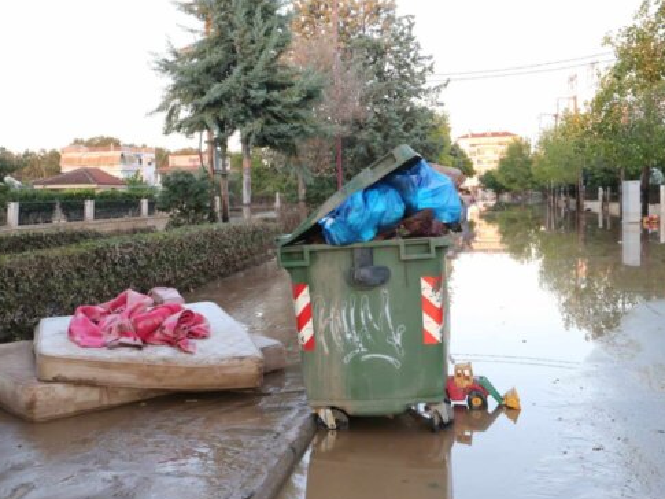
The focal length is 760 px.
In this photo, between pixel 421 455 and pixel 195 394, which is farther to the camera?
pixel 195 394

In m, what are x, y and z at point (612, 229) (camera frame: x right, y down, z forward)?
(11.88, -0.84, 32.14)

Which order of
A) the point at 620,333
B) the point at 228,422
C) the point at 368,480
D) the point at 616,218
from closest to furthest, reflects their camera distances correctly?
the point at 368,480, the point at 228,422, the point at 620,333, the point at 616,218

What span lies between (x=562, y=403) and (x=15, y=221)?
2134 cm

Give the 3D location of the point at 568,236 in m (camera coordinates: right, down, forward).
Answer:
(8.77, -0.48, 28.16)

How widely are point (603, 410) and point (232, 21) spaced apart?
15454 mm

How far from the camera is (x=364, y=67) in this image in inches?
1423

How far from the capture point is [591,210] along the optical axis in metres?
59.4

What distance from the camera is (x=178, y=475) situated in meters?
4.40

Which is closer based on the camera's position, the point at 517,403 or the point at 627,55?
the point at 517,403

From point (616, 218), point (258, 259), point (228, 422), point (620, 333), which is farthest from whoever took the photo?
point (616, 218)

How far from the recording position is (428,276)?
5241 mm

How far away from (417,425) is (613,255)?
15.4m

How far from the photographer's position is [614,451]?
4920 mm

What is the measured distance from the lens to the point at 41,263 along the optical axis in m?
7.71

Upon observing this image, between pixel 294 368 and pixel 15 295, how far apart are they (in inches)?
107

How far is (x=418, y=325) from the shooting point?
207 inches

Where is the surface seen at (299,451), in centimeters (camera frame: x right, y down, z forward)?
(-22, 133, 502)

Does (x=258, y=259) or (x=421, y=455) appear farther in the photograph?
(x=258, y=259)

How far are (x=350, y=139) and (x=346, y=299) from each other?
3036 centimetres

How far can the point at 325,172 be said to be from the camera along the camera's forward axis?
117 ft

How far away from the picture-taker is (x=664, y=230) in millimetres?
29931

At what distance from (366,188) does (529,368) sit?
313cm
